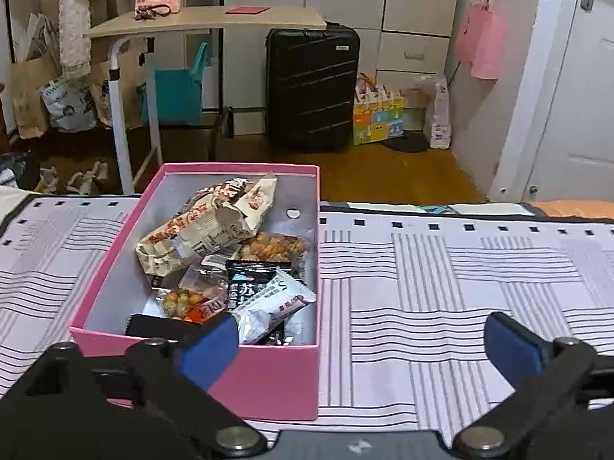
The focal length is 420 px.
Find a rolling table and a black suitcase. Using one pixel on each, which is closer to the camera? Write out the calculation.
Rolling table: pixel (206, 23), depth ≈ 81.7 cm
Black suitcase: pixel (313, 87), depth ≈ 156.6 cm
Compare the depths: 81.7 < 156.6
Closer to the camera: rolling table
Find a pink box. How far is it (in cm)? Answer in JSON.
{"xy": [274, 386], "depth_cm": 30.4}
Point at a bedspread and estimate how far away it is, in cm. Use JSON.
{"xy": [519, 288], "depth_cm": 50.9}
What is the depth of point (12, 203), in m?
0.553
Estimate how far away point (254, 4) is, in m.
1.492
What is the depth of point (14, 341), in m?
0.336
